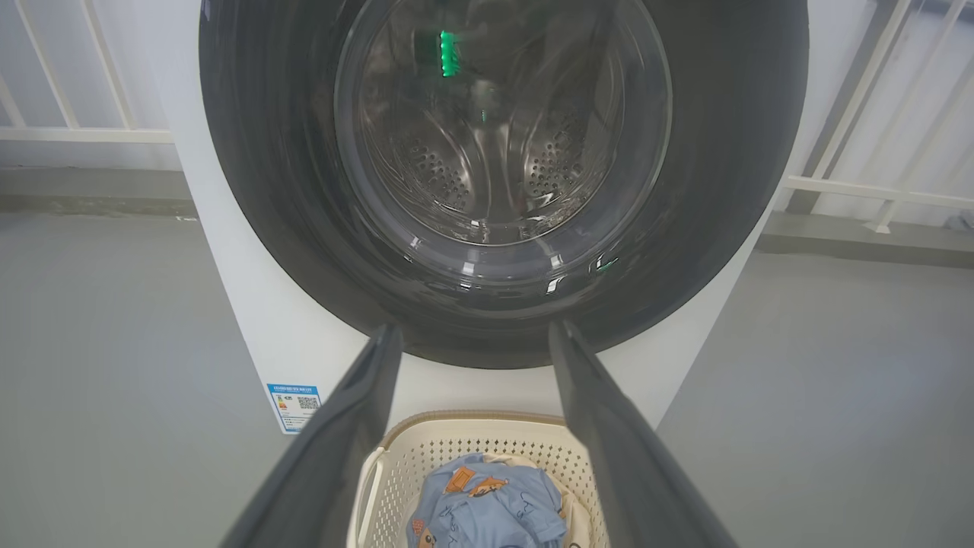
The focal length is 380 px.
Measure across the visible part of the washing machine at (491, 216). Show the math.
Physical span: about 52.8 cm
Edge pixels: (199, 216), (765, 216)
Apparent span = 765 - 199 = 566 px
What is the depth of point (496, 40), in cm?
32.1
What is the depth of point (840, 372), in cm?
77.4
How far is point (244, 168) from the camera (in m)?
0.311
